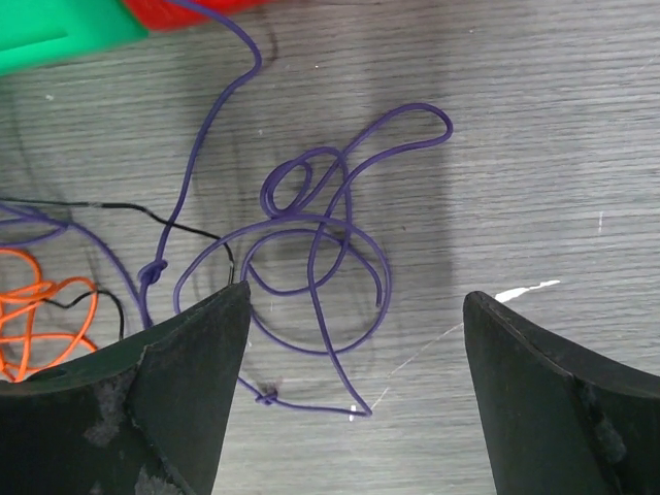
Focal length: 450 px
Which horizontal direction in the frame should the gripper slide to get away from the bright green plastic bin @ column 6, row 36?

Right

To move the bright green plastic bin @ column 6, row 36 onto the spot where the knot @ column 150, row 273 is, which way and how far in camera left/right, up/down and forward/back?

0.6 cm right; 6.2 cm down; 6.1 cm forward

